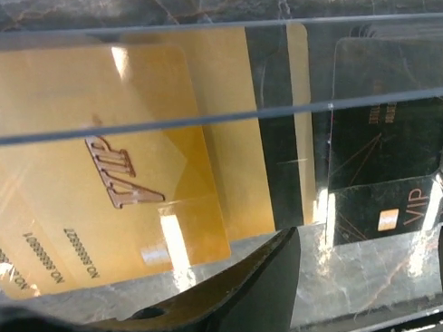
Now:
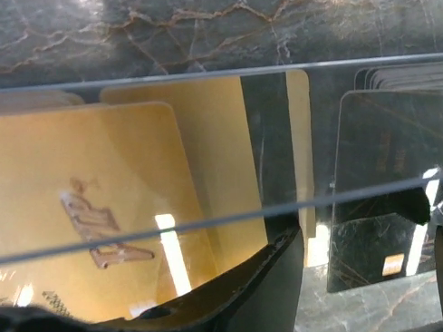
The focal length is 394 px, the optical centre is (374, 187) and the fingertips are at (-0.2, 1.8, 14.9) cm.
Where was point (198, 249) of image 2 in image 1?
[205, 194]
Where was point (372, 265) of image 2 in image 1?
[368, 218]
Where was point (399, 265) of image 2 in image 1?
[393, 221]
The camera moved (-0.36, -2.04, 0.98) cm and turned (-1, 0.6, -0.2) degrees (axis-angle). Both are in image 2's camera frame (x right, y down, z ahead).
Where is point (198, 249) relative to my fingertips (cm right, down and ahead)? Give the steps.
Same point in image 1: (205, 194)
Lens distortion: small
Without the rotation = (205, 194) rotated by (1, -0.6, 0.2) degrees = (200, 187)
Parallax in y = 187 − 249 = -62 px
Pixels from centre = 187 − 187 = 0 px
Depth = (focal length × move down − pixels from centre × move ahead) ÷ parallax = (394 × (-2.04) − 0 × 0.98) ÷ (-62) = (-803.76 − 0) ÷ (-62) = -803.76 ÷ (-62) = 13.0 cm
Right of the camera = (x − centre x) × depth ÷ focal length = (198 − 374) × 13.0 ÷ 394 = -5.8 cm
Down from the camera = (y − centre y) × depth ÷ focal length = (249 − 187) × 13.0 ÷ 394 = 2.0 cm
From the fingertips = (right, down, depth) − fingertips = (-5.8, 2.0, 13.0) − (-0.2, 1.8, 14.9) = (-5.6, 0.2, -1.9) cm
Between the fingers? no
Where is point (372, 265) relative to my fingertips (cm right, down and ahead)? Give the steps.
Same point in image 1: (368, 218)
Lens distortion: small
Without the rotation = (368, 218) rotated by (1, -0.6, 0.2) degrees = (364, 211)
Parallax in y = 211 − 265 = -54 px
Pixels from centre = 211 − 187 = 24 px
Depth = (focal length × move down − pixels from centre × move ahead) ÷ parallax = (394 × (-2.04) − 24 × 0.98) ÷ (-54) = (-803.76 − 23.52) ÷ (-54) = -827.28 ÷ (-54) = 15.3 cm
Right of the camera = (x − centre x) × depth ÷ focal length = (372 − 374) × 15.3 ÷ 394 = -0.1 cm
Down from the camera = (y − centre y) × depth ÷ focal length = (265 − 187) × 15.3 ÷ 394 = 3.0 cm
From the fingertips = (right, down, depth) − fingertips = (-0.1, 3.0, 15.3) − (-0.2, 1.8, 14.9) = (0.1, 1.2, 0.4) cm
Between the fingers? maybe
